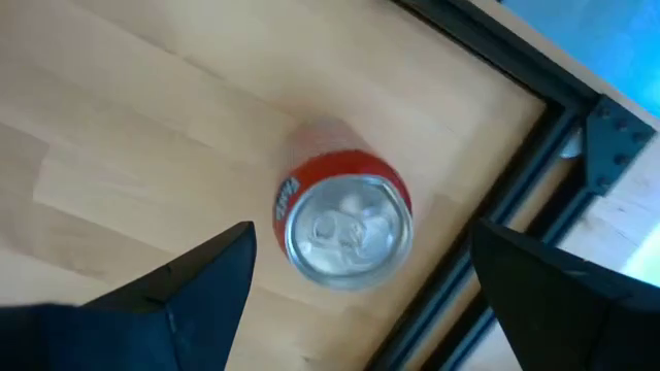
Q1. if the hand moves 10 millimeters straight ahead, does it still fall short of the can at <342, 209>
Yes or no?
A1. Yes.

